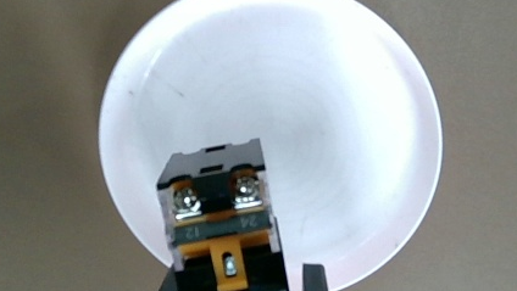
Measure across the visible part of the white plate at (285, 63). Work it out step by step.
Real size ≈ 18.3 cm
Opposite edges: (105, 91), (439, 172)
Size in pixels = √((439 - 105)² + (172 - 91)²) = 344 px
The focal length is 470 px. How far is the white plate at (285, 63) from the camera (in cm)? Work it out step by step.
Distance from the camera = focal length · real size / size in pixels = 470 · 18.3 / 344 = 25.0 cm
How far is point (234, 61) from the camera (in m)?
0.253
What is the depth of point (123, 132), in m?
0.262
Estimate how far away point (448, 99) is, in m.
0.259
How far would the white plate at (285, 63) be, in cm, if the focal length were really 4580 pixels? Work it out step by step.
Distance from the camera = focal length · real size / size in pixels = 4580 · 18.3 / 344 = 243.6 cm
